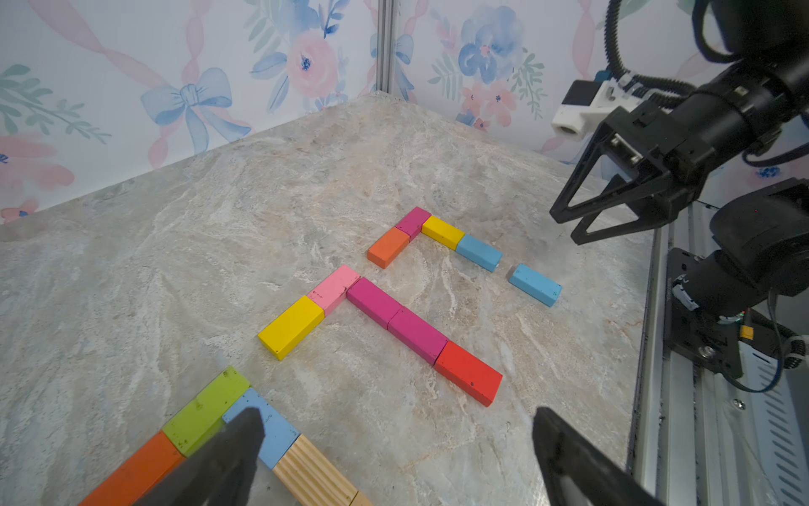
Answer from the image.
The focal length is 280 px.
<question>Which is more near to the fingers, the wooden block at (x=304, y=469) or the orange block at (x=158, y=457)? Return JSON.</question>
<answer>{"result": "wooden block"}</answer>
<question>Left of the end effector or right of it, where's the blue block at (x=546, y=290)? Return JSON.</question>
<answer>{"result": "right"}</answer>
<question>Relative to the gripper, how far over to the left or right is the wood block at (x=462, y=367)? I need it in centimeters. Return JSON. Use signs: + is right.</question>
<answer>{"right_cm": 6.2}</answer>
